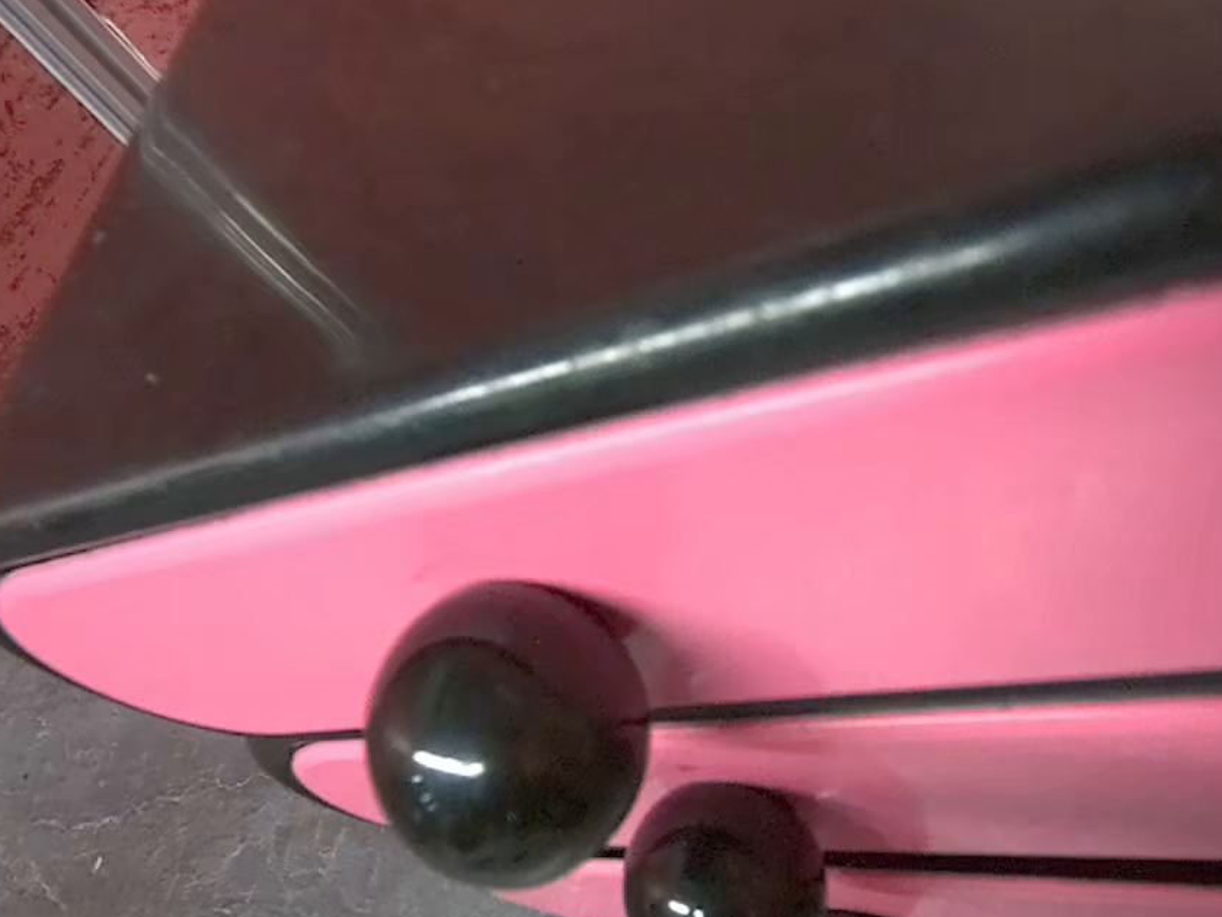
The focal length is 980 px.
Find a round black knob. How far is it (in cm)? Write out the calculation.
Pixel: (508, 712)
Edges: (365, 735), (646, 735)
Apparent size = 646 - 365 = 281 px
True size: about 2.9 cm
Depth = focal length * true size / apparent size = 980 * 2.9 / 281 = 10.1 cm
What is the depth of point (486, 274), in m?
0.09
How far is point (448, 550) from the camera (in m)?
0.10
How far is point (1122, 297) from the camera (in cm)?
6.2
